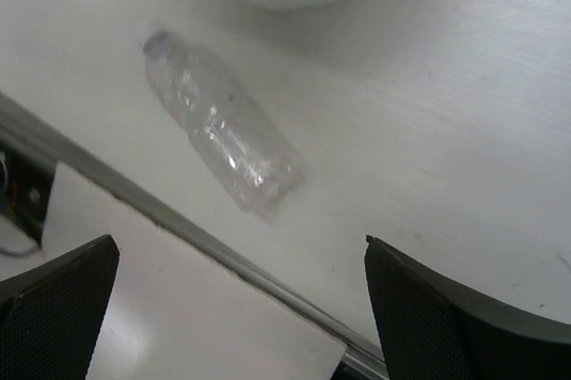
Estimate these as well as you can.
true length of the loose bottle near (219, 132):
20.0 centimetres
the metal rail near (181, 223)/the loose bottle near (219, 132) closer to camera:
The loose bottle
